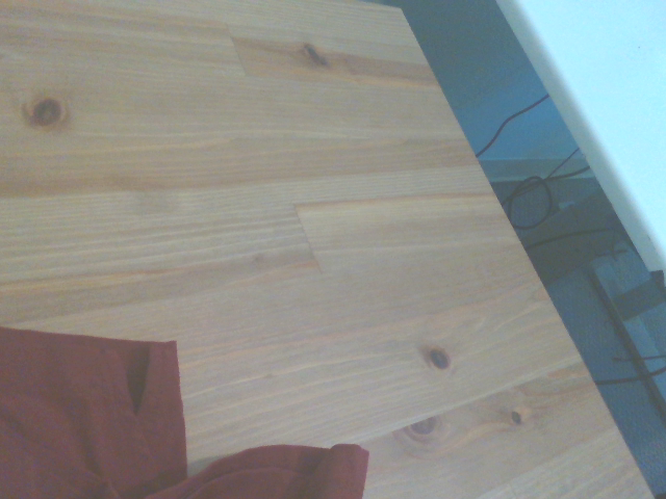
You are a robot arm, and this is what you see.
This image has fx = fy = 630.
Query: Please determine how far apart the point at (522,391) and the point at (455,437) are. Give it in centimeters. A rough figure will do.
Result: Roughly 7 centimeters.
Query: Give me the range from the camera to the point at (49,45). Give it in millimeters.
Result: The depth is 347 millimeters.
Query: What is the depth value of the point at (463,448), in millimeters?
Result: Estimated at 358 millimeters.
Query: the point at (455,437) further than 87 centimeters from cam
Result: nope
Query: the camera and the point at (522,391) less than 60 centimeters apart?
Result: yep
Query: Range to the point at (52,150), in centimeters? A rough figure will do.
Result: Looks like 32 centimeters.
